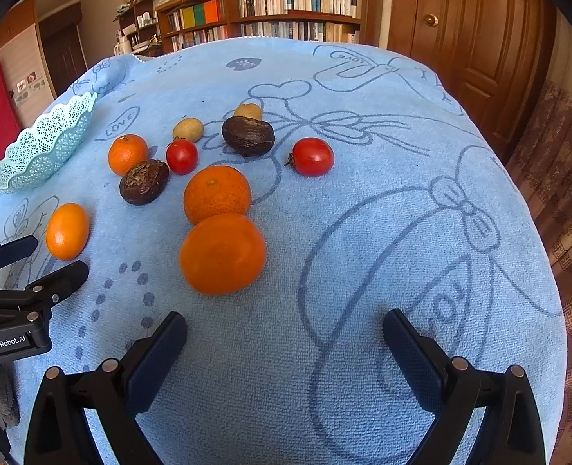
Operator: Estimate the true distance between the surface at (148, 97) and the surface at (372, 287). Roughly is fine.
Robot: 15 inches
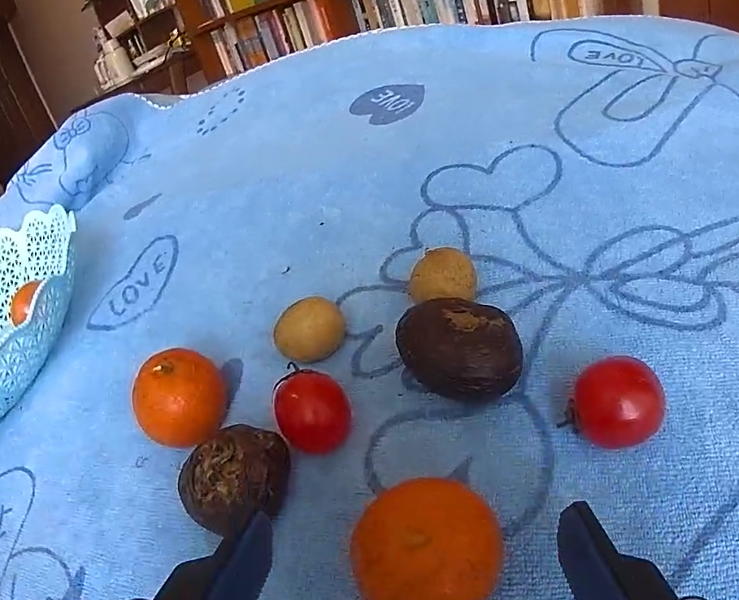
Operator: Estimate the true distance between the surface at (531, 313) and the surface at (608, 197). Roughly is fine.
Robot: 3 inches
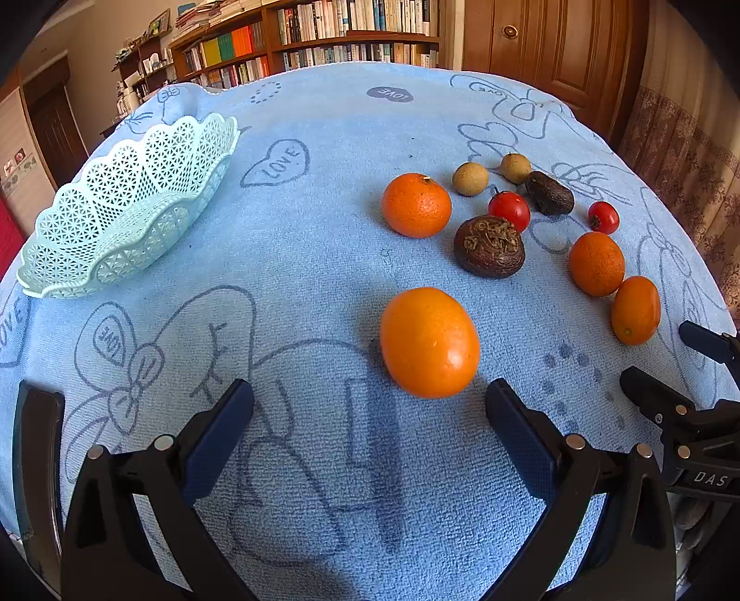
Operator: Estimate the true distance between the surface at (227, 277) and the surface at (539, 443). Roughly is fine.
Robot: 6 inches
